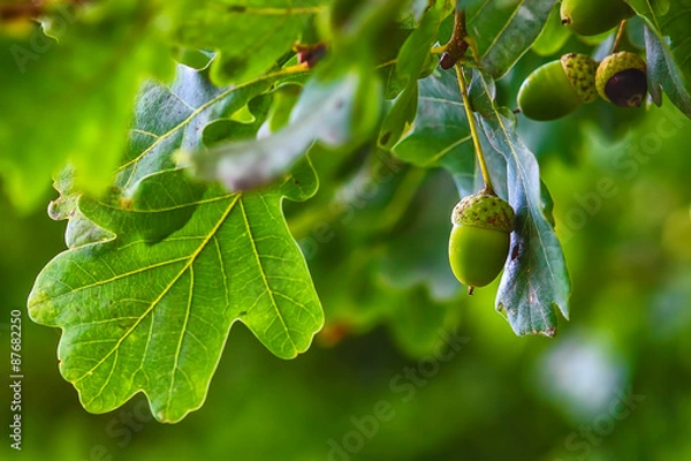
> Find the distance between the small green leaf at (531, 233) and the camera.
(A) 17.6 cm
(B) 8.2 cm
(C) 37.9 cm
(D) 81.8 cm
(C)
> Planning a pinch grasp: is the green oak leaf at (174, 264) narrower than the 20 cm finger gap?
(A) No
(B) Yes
(B)
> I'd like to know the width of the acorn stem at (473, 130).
0.2 cm
